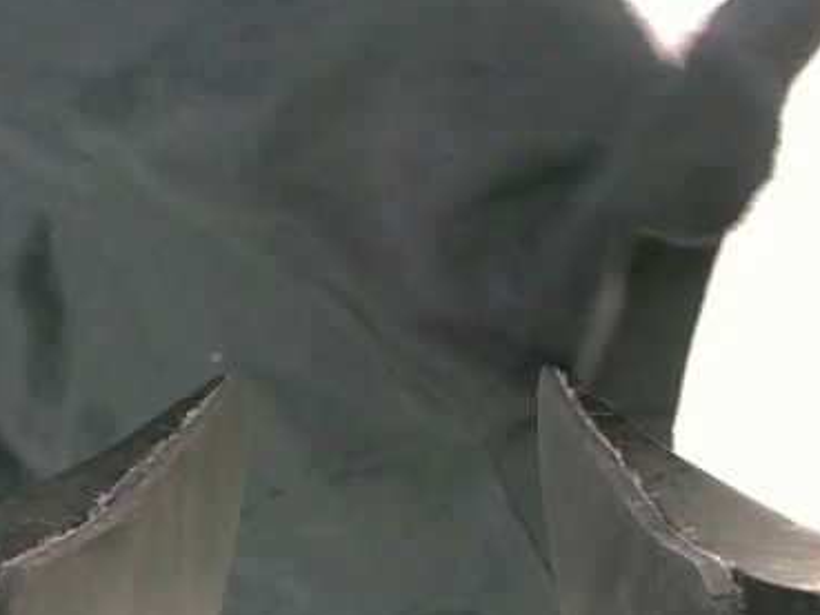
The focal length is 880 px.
How far ahead, along the approach direction, is the dark cloth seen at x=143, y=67 from the gripper fingers?
1. 16.5 cm
2. 25.9 cm
3. 40.8 cm
4. 10.5 cm

4

Tell me the sideways distance I'd have to cover to line up with the dark cloth.
1. 6.6 cm to the left
2. 6.6 cm to the right

1

